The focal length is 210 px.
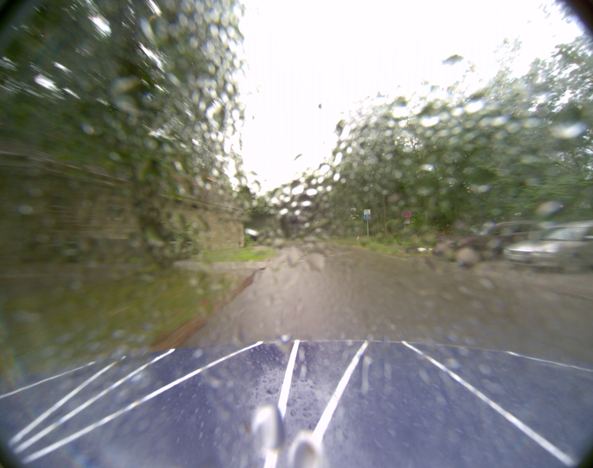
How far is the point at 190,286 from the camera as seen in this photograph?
605 centimetres

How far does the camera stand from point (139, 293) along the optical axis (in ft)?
16.8

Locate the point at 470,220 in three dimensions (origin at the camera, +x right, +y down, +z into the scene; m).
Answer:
(14.28, -1.34, 17.21)

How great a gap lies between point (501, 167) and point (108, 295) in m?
25.0

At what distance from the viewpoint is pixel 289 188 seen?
42.4m

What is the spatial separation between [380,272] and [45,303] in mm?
9496

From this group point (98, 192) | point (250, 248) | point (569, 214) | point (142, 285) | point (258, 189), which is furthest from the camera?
point (258, 189)

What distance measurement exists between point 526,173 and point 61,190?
2916 cm

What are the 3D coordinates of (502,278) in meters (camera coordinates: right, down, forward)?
(6.77, 1.39, 6.87)

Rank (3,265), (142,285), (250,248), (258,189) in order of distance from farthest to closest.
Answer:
(258,189) > (250,248) > (3,265) > (142,285)

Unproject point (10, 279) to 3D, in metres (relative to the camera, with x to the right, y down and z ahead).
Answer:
(-9.07, 1.37, 6.57)

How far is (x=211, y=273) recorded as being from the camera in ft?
30.6

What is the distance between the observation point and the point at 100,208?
10.9m

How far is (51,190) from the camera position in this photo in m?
9.06

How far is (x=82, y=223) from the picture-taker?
1013cm

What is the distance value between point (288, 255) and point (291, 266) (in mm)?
6122

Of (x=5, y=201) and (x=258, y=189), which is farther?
(x=258, y=189)

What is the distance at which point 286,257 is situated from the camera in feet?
53.2

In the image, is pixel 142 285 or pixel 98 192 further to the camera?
pixel 98 192

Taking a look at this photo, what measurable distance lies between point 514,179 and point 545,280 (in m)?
15.9

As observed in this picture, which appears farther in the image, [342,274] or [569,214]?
[569,214]

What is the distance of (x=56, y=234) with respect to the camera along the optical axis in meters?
9.16

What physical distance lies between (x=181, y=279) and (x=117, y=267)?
5.63m
